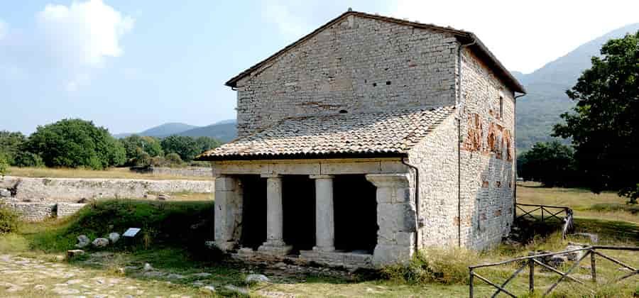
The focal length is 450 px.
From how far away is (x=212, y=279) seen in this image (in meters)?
9.95

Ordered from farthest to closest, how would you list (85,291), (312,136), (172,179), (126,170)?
(126,170) → (172,179) → (312,136) → (85,291)

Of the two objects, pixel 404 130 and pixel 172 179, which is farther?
pixel 172 179

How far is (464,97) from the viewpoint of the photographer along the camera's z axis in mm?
13734

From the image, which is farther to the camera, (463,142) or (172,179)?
(172,179)

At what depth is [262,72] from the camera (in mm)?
15977

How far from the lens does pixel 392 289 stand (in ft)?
29.2

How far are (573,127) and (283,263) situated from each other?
17490 millimetres

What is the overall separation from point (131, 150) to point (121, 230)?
70045 mm

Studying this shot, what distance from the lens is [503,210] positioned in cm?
1828

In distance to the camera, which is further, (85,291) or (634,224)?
(634,224)

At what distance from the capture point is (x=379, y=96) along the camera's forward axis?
558 inches

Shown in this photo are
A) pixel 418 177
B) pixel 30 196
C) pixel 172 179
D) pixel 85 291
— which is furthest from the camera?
pixel 172 179

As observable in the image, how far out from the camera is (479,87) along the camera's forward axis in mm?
15086

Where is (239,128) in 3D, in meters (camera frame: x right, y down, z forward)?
(-2.89, -0.73, 16.31)

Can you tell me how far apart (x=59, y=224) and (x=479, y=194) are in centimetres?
1421

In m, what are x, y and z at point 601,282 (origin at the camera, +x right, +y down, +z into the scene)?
(5.24, 2.48, 8.39)

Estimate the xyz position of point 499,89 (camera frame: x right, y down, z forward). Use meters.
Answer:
(7.11, -2.37, 17.81)

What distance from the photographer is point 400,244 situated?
1004 cm

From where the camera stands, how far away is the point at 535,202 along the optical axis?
30.3 metres

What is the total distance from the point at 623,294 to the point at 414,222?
13.2 feet

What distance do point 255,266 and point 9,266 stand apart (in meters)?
6.00

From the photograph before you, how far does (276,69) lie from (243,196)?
15.9ft
